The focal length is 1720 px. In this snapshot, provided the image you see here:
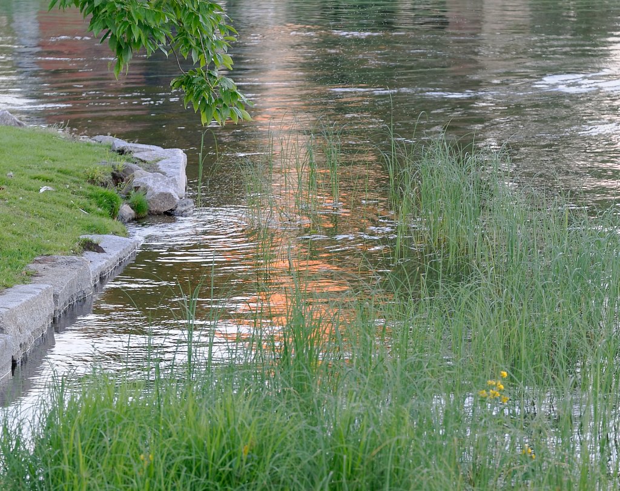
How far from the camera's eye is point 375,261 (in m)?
17.7

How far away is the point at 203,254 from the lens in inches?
722

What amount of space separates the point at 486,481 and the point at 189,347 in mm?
2419

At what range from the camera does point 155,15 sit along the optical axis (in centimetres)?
1265

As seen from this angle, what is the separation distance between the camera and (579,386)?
1093 cm

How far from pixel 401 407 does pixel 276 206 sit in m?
11.8

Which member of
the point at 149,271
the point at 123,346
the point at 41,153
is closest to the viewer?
the point at 123,346

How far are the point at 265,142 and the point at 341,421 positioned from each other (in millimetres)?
20913

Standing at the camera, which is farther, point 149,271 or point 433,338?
point 149,271

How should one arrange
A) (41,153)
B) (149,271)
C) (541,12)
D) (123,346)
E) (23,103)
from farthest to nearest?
1. (541,12)
2. (23,103)
3. (41,153)
4. (149,271)
5. (123,346)

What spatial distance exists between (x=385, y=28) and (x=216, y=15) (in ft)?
159

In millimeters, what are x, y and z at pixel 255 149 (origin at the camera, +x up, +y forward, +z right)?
(1550, 27750, -873)

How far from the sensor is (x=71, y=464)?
802 cm

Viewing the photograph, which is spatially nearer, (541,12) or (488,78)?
(488,78)

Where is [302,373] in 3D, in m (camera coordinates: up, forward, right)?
(-0.71, 9.59, -0.04)

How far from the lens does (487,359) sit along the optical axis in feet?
32.7

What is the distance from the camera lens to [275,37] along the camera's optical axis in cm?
5891

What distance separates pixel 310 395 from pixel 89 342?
526 cm

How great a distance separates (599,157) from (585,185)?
128 inches

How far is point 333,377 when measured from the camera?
1002cm

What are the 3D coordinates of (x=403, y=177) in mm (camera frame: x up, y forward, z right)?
(815, 20703, 1124)

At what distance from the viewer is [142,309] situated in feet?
50.1

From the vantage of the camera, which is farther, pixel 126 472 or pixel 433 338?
pixel 433 338
